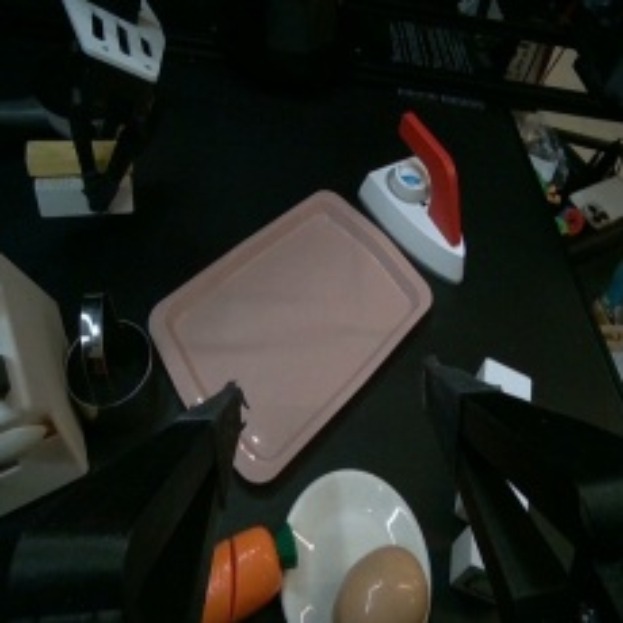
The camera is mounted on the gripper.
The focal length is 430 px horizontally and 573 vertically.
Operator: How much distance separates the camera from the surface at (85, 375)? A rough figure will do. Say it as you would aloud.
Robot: thirty-three centimetres
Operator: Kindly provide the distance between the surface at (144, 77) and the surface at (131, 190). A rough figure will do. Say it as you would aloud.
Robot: fifteen centimetres
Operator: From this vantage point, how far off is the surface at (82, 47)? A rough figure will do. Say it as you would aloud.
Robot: thirty centimetres
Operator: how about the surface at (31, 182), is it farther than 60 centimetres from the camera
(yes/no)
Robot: no
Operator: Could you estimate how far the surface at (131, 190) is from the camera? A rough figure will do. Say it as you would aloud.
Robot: forty-five centimetres
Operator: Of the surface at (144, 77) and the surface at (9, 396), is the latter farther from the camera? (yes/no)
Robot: no
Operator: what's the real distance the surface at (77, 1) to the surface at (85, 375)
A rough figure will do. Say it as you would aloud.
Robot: twenty centimetres
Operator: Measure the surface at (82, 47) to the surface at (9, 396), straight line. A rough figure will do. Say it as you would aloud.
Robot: eighteen centimetres
